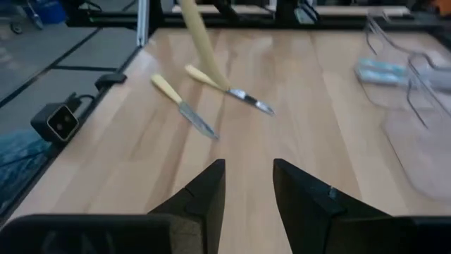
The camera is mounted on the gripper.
Tell me how far the end effector's fingertips are from the thin silvery blade at (201,125).
Answer: I'd put it at 25.8 centimeters.
How far ahead of your fingertips is the green-handled knife at (158,80), counting only the way the gripper faces?
Answer: Something like 34.6 centimeters.
